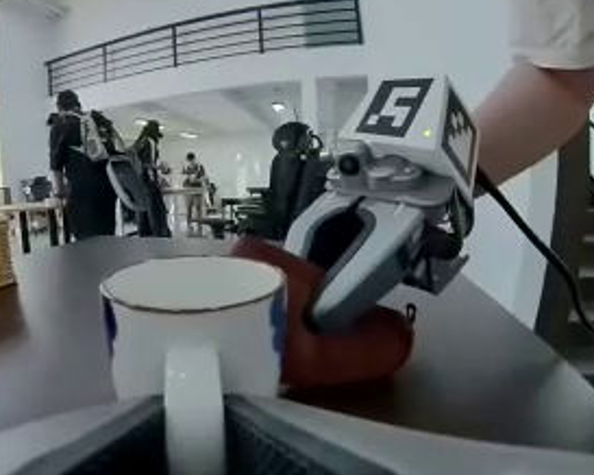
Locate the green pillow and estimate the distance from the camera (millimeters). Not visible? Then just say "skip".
skip

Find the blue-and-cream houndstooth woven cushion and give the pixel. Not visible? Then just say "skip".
skip

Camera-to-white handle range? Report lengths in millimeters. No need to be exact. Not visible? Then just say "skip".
85

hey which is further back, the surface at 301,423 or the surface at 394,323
surface at 394,323

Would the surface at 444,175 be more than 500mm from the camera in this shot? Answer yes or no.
No

